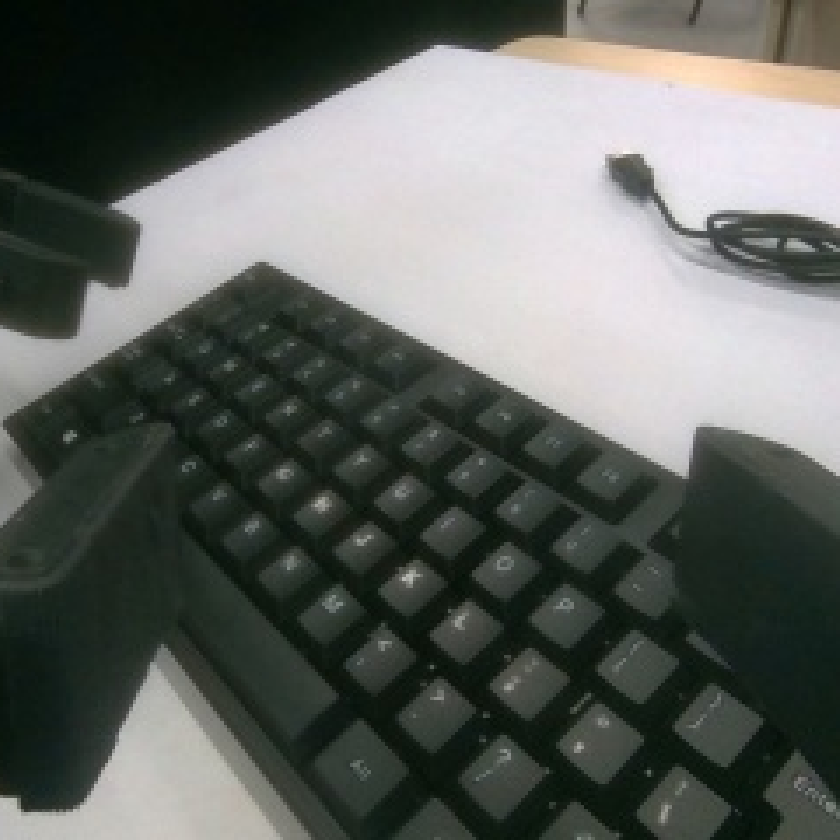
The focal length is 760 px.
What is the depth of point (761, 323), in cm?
26.7
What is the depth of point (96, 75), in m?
0.518
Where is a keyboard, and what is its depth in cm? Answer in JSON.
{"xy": [460, 677], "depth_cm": 17.0}
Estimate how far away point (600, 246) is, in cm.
32.1
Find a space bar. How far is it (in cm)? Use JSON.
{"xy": [295, 708], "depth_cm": 17.2}
